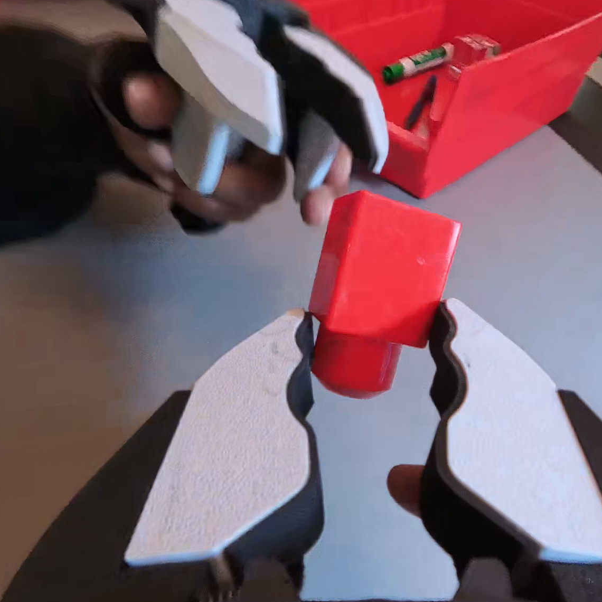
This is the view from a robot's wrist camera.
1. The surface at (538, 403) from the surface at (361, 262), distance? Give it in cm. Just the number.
5.7
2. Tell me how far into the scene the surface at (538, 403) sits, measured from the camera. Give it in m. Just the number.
0.079
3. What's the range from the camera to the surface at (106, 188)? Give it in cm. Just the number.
36.2
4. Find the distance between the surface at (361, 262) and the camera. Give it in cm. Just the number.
11.4
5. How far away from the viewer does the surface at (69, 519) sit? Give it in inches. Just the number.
2.8
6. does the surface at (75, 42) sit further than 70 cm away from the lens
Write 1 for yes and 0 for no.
0
